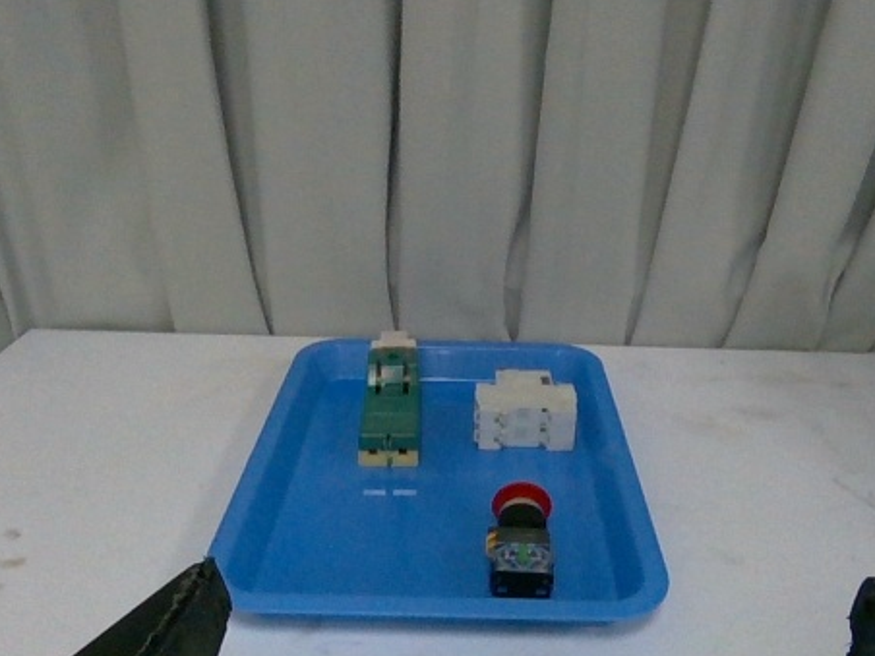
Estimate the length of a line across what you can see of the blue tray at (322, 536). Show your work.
Real size: about 26.0 cm
Edge pixels: (242, 476), (637, 485)
Size in pixels = sqrt((637 - 242)^2 + (485 - 476)^2) = 395 px
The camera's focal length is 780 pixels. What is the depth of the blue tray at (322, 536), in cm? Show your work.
Depth = focal length * real size / size in pixels = 780 * 26.0 / 395 = 51.3 cm
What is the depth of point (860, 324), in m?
0.735
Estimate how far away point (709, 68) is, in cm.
59.7
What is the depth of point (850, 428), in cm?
63.3
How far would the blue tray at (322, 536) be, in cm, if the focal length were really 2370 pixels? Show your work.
Depth = focal length * real size / size in pixels = 2370 * 26.0 / 395 = 156.0 cm
